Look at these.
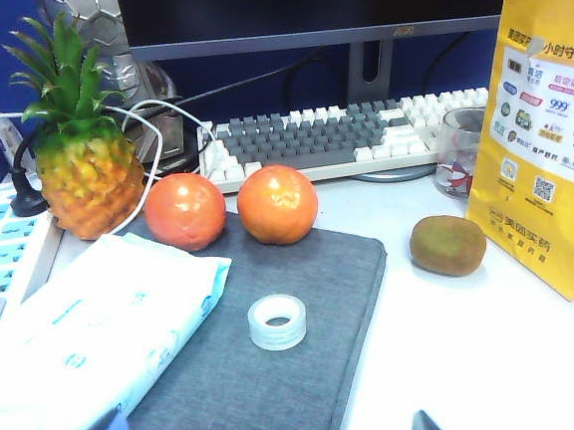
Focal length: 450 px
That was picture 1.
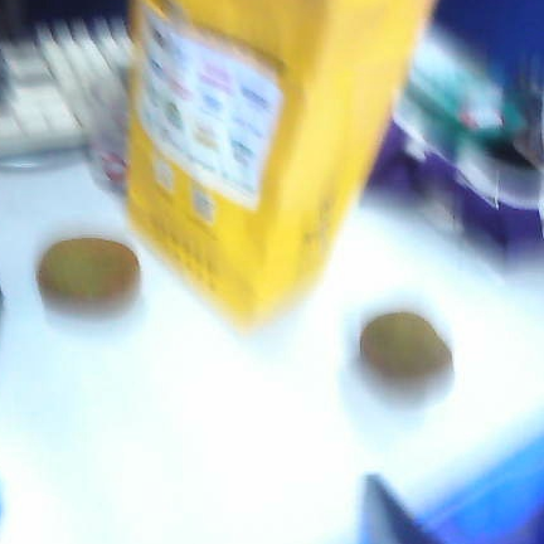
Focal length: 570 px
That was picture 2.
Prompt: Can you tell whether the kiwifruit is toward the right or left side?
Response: right

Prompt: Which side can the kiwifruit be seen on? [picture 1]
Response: right

